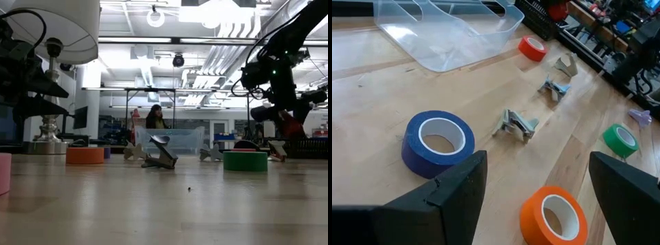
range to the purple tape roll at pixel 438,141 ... 23 cm
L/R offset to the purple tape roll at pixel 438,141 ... 9 cm to the left
